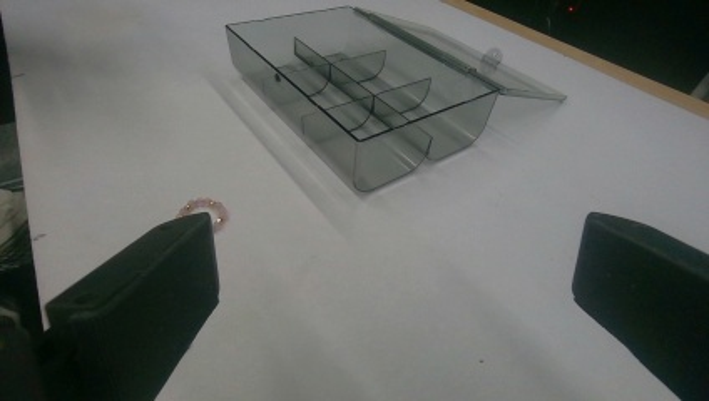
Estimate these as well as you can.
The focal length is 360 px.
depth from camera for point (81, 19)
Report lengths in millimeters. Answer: About 382 mm from the camera.
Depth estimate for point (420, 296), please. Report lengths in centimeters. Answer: Approximately 18.1 cm.
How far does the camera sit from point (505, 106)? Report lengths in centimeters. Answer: Point (505, 106) sits about 32.4 cm away.
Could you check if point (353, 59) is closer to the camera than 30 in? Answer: Yes.
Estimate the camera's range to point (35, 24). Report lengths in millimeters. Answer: I'd estimate 362 mm.
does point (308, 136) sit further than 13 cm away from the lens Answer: Yes.
